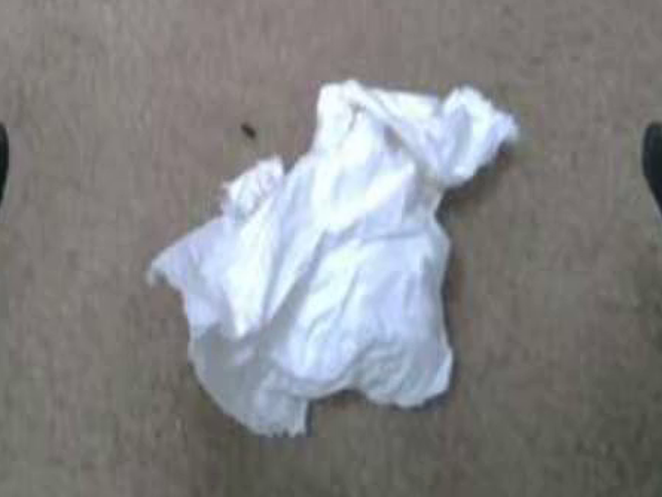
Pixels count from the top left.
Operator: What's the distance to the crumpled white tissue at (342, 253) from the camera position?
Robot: 15.4 cm
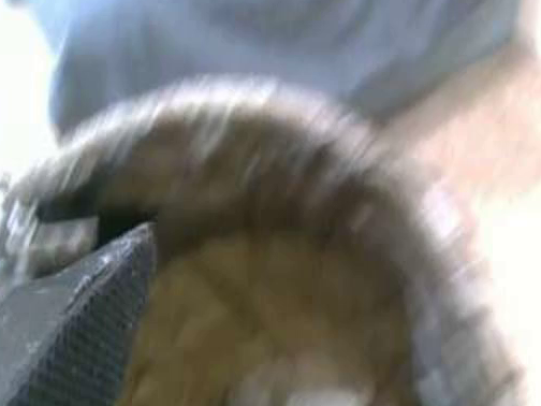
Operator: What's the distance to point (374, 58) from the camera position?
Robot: 74.9 cm
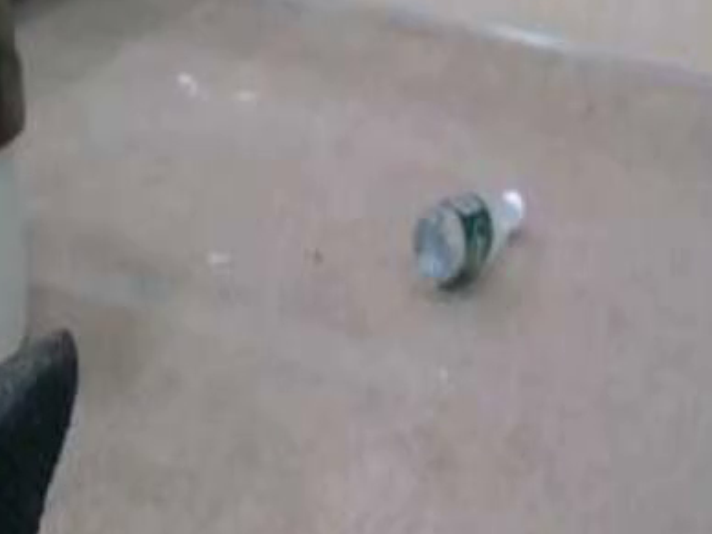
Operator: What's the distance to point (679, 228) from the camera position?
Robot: 101.9 cm
